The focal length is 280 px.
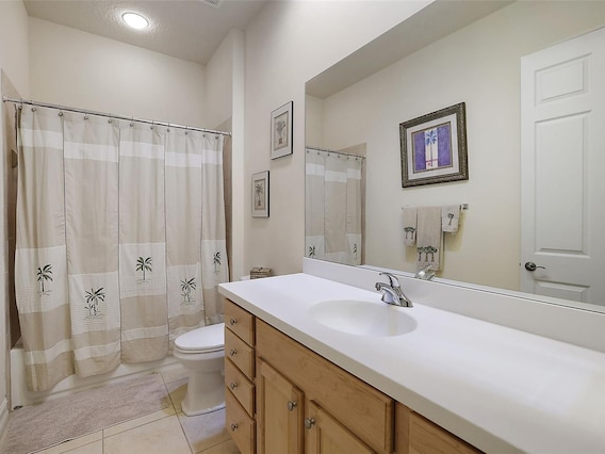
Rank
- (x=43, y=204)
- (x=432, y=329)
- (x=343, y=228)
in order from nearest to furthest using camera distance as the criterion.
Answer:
(x=432, y=329)
(x=343, y=228)
(x=43, y=204)

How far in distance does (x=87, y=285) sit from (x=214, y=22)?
2270 millimetres

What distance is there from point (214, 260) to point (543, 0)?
2385mm

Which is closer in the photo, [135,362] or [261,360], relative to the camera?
[261,360]

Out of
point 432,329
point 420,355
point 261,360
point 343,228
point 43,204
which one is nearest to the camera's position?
point 420,355

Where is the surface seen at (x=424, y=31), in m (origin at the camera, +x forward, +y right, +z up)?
(1.10, 0.48, 0.77)

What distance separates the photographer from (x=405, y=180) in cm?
120

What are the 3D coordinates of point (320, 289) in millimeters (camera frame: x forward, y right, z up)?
(1367, 86, -304)

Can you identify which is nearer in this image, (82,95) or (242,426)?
(242,426)

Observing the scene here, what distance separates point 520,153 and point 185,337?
1.99 metres

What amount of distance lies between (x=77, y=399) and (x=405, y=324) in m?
2.24

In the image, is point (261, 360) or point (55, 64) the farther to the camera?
point (55, 64)

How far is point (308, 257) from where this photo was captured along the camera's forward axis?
1748mm

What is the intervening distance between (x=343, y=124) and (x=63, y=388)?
2.52 m

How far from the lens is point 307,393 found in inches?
34.0

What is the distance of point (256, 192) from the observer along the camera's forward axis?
7.45ft

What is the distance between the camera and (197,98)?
9.94 ft

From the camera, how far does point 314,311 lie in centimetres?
111

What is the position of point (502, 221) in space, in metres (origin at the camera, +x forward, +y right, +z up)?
(0.90, 0.64, 0.02)

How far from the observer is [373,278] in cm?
130

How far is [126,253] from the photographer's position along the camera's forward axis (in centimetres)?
211

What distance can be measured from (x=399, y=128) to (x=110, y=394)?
2.48 metres

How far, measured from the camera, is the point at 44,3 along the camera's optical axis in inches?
84.4
